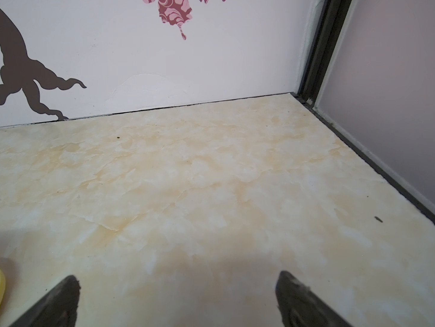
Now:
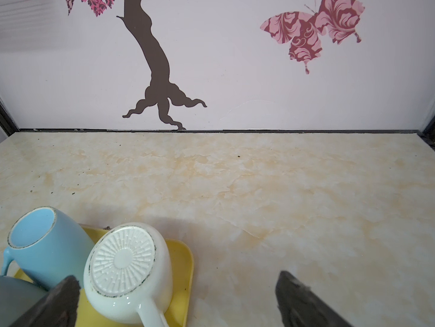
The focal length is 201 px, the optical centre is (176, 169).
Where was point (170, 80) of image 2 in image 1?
[30, 56]
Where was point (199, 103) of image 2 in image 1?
[76, 83]
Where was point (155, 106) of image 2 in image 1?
[20, 92]
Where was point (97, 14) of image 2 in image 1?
out of view
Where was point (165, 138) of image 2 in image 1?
[34, 129]
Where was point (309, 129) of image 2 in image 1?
[201, 103]
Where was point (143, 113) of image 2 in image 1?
[6, 103]
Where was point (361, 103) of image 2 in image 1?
[241, 69]
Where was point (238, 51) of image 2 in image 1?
[102, 13]
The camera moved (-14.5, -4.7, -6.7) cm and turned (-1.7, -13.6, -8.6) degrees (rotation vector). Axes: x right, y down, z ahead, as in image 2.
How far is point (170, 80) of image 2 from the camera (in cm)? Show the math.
Same point in image 1: (30, 56)
Lens distortion: small, but non-square pixels can throw off triangulation
Depth ≈ 52.5 cm
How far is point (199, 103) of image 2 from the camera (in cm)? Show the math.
Same point in image 1: (76, 83)
Lens distortion: small, but non-square pixels can throw off triangulation
Depth ≈ 53.8 cm
